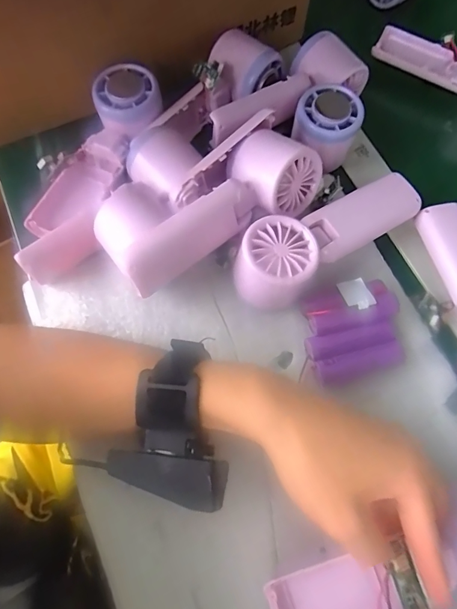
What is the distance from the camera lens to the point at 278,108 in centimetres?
34.7

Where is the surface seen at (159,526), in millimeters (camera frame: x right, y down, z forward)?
(-45, 146, 258)

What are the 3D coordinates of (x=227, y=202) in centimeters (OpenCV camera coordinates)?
(-0.1, -7.2, 27.6)

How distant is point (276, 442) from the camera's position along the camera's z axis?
0.201 metres

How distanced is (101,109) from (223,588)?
1.202 feet

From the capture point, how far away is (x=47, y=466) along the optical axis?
0.416 metres

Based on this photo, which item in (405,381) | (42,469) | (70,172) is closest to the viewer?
(405,381)

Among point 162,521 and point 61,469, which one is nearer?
point 162,521

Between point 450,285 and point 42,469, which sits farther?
point 42,469

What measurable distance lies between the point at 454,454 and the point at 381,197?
0.199 metres

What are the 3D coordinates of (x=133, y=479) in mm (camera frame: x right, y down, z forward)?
(-57, 105, 235)

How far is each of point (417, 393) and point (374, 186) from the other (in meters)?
0.167

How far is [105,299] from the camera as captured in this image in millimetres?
309

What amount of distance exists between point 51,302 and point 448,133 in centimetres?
45.6

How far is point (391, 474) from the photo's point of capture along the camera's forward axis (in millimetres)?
197

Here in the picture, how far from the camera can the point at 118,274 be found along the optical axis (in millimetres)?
311

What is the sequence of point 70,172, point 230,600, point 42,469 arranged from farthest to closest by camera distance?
1. point 42,469
2. point 70,172
3. point 230,600

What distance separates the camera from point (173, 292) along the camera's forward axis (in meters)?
0.307

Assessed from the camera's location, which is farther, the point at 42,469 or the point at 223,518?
the point at 42,469

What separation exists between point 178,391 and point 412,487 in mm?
130

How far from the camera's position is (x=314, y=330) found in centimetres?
29.0

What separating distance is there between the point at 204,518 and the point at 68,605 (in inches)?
6.56

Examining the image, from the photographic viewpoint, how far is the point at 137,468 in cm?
23.3
